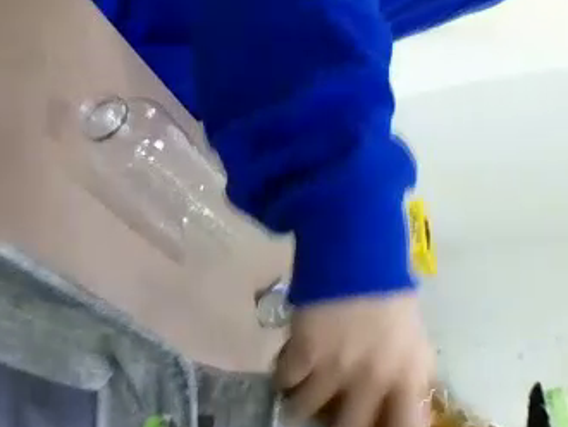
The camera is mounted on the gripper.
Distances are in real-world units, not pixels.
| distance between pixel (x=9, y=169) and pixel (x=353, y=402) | 0.292 metres. |
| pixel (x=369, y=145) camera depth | 0.361 metres. |
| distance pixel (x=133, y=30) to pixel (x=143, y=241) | 0.233 metres. |
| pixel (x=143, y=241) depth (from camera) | 0.600 metres. |
